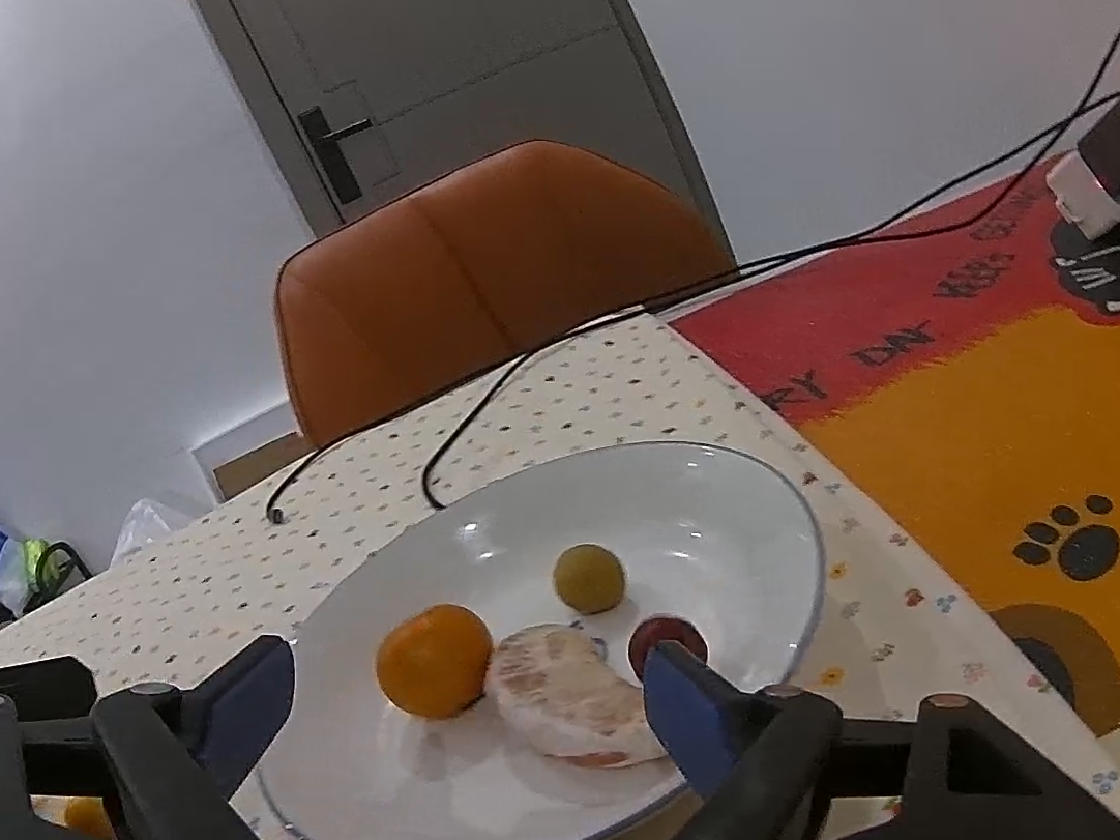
Looking at the gripper camera image, is the yellow-green ball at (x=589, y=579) wider than 60 mm? -> no
Given the location of the white plate at (x=715, y=537), what camera-frame translation (left/right, up/down, forward/back) would bring the yellow-green ball at (x=589, y=579) to it? Roughly is fine. -> right 47 mm / up 16 mm / back 8 mm
